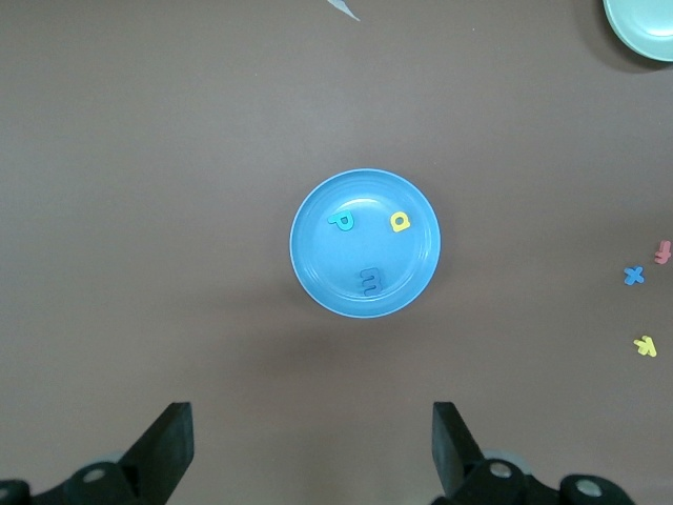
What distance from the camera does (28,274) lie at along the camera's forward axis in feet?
1.786

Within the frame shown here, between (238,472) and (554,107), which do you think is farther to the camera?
(238,472)

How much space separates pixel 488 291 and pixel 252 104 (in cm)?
40.9

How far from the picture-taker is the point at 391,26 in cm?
51.5

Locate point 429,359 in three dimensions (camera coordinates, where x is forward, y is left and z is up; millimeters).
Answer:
(589, -130, -148)

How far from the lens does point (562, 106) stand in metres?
0.540

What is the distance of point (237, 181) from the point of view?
538 millimetres

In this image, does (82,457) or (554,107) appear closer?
(554,107)

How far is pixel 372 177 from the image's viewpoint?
0.526 m

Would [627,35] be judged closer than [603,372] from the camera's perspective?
Yes

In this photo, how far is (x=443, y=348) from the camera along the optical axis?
58.7cm

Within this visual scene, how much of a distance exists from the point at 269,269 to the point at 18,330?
1.171 feet

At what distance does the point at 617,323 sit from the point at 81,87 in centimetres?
80.3

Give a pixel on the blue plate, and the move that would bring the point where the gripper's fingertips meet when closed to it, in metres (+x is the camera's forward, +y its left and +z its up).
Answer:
(315, 268), offset (0.382, 0.022, 0.047)

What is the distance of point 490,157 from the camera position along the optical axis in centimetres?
54.7

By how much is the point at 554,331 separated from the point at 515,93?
0.341 m

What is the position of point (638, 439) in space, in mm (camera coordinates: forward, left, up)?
(626, -463, -282)

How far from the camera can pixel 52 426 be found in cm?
58.1
